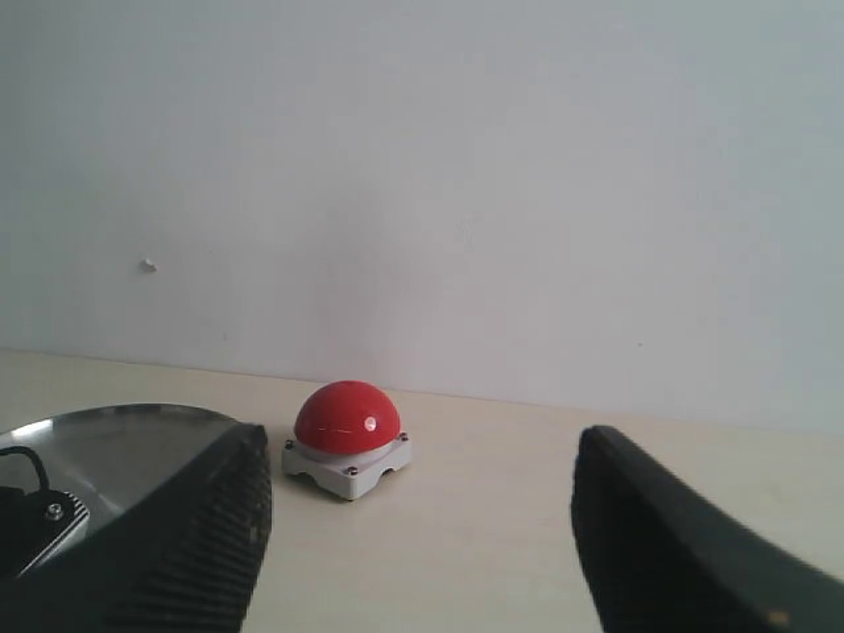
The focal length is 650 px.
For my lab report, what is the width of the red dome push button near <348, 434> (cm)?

10.3cm.

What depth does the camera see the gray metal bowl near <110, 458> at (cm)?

57.3cm.

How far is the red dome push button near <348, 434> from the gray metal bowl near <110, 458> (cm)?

22.2cm.

